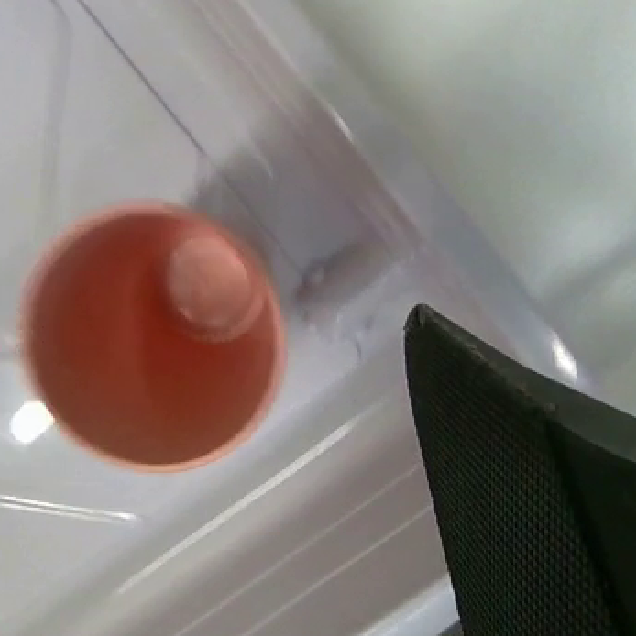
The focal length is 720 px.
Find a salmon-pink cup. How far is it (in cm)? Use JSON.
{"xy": [154, 345], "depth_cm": 31.7}
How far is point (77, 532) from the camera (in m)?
0.38
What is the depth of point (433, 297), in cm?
33.3
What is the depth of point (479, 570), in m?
0.10
